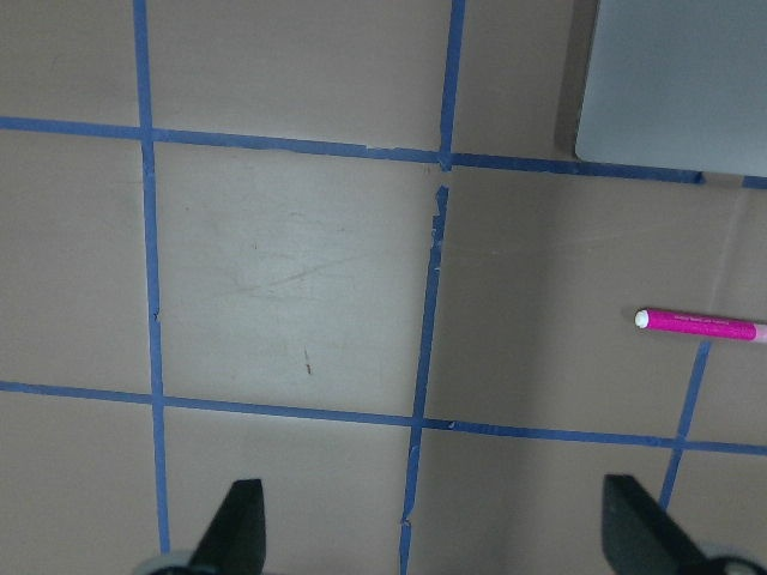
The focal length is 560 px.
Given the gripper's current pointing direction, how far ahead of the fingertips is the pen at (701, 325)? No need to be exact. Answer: about 12 inches
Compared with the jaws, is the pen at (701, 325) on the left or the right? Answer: right
